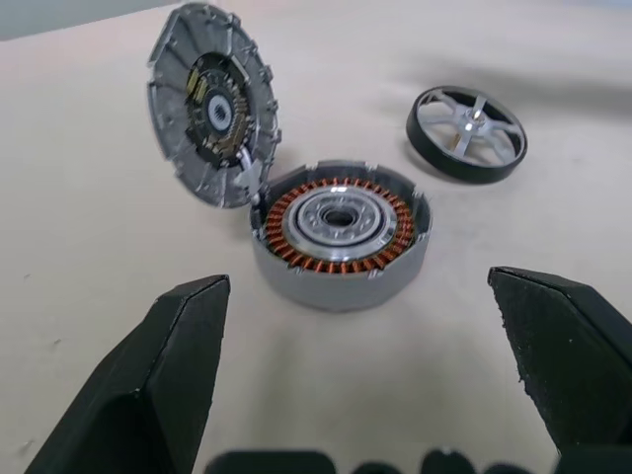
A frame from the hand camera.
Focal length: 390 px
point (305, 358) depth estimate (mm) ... 143
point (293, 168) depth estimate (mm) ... 221
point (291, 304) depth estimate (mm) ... 161
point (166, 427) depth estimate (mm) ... 63
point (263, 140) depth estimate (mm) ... 174
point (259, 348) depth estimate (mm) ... 146
